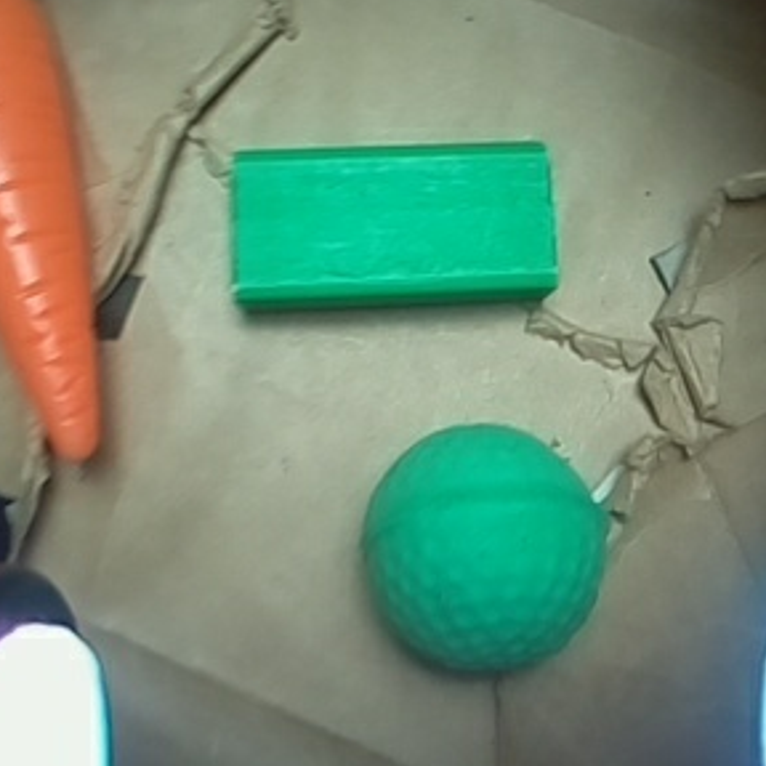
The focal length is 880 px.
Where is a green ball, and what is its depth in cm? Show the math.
Pixel: (488, 535)
Opposite edges: (397, 465), (568, 636)
Apparent size = √((568 − 397)² + (636 − 465)²) = 242 px
True size ≈ 3.9 cm
Distance from the camera = focal length × true size ÷ apparent size = 880 × 3.9 ÷ 242 = 14.2 cm
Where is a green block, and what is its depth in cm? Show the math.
Pixel: (339, 224)
Opposite edges: (235, 230), (554, 221)
Apparent size = √((554 − 235)² + (230 − 221)²) = 319 px
True size ≈ 6.0 cm
Distance from the camera = focal length × true size ÷ apparent size = 880 × 6.0 ÷ 319 = 16.6 cm
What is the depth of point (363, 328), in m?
0.175
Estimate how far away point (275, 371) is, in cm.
17.3
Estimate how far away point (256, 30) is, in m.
0.185
